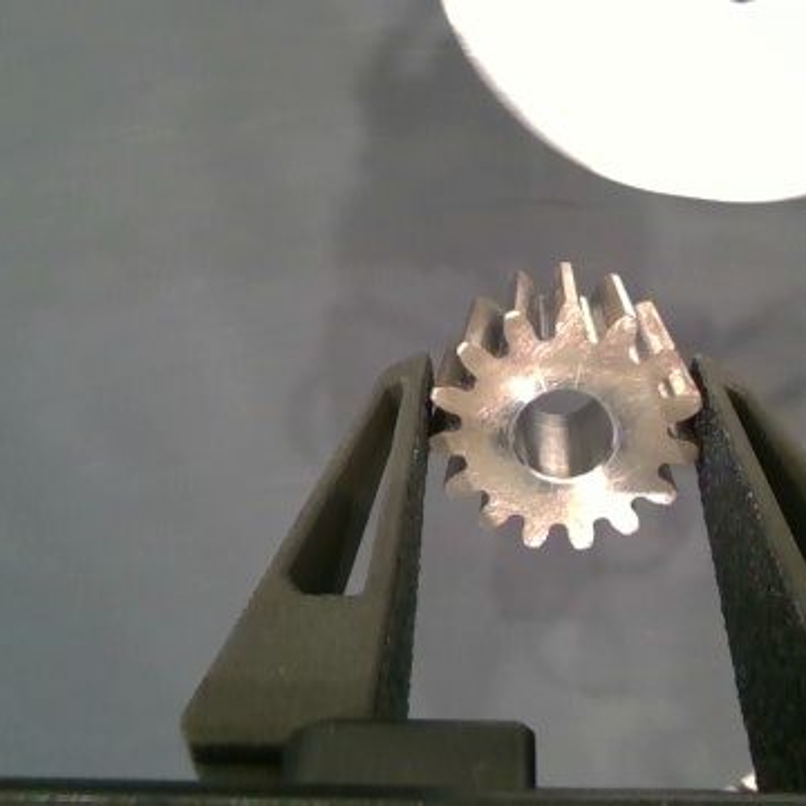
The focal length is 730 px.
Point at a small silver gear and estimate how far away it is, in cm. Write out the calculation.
Position in the image: (565, 417)
Opposite edges: (449, 468), (674, 351)
Apparent size = √((674 - 449)² + (468 - 351)²) = 254 px
Physical size ≈ 4.0 cm
Depth = focal length × physical size / apparent size = 730 × 4.0 / 254 = 11.5 cm
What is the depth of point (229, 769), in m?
0.064
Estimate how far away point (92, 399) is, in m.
0.207
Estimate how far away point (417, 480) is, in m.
0.098
